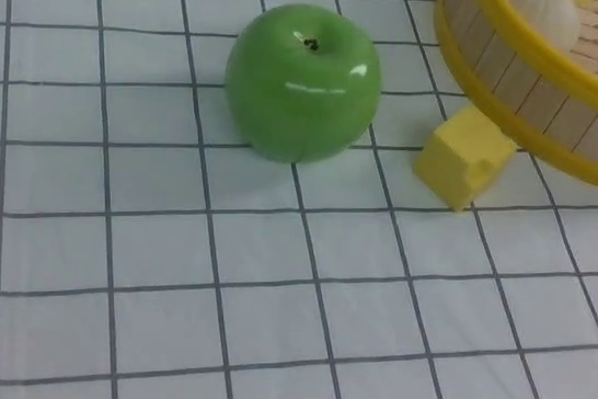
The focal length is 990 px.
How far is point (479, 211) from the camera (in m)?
0.530
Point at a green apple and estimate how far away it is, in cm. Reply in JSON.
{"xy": [303, 58], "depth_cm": 47.6}
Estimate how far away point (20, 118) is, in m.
0.495
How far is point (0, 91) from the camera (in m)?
0.504
